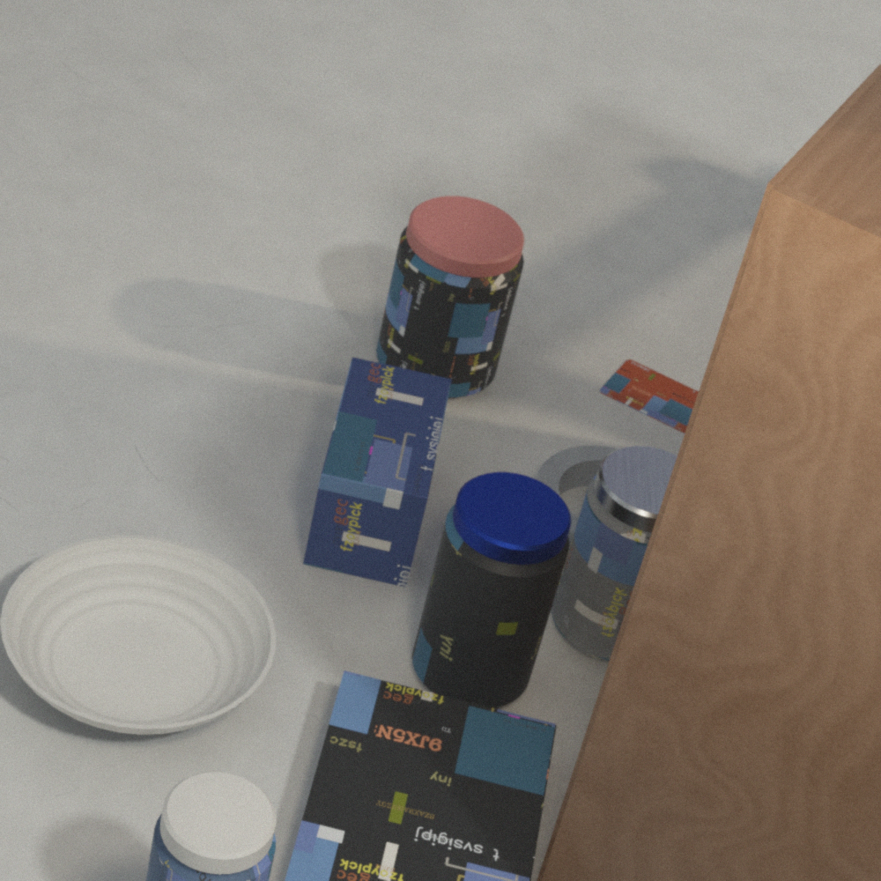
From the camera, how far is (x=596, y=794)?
1150 millimetres

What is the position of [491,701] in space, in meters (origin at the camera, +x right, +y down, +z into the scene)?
(0.031, 0.159, 1.352)

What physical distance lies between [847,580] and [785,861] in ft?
0.588

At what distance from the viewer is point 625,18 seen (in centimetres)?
211.0

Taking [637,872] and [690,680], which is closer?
[690,680]

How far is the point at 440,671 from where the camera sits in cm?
134.6

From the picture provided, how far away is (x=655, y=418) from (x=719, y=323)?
14.9cm

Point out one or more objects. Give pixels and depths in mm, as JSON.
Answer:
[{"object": "box", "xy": [377, 472], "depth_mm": 1397}, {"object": "card", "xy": [652, 394], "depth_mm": 1649}]

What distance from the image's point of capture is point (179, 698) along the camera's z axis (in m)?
1.317

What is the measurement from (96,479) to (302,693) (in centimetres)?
22.3

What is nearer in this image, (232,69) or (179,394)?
(179,394)

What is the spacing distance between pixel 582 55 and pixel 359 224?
0.391m

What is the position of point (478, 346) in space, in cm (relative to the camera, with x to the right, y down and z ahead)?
(2.7, -6.6, 156.8)

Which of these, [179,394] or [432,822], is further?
[179,394]

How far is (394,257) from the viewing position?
1.725 meters

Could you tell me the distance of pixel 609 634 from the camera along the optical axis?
54.98 inches

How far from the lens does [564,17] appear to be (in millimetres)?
2089

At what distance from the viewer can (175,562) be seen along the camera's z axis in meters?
1.376
